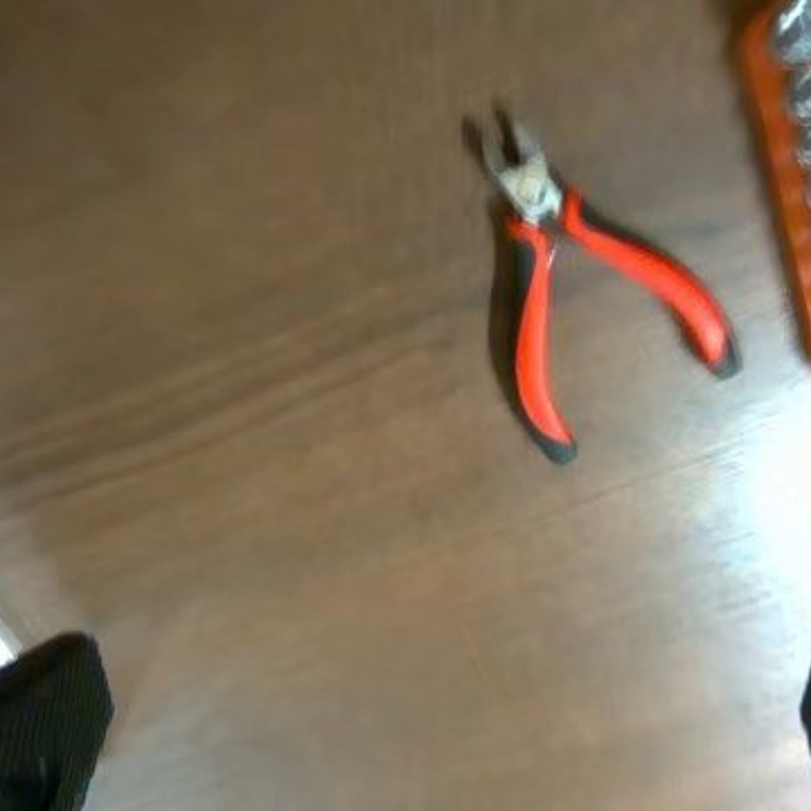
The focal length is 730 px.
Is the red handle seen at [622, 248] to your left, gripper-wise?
No
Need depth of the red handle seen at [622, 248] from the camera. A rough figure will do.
9 in, roughly.
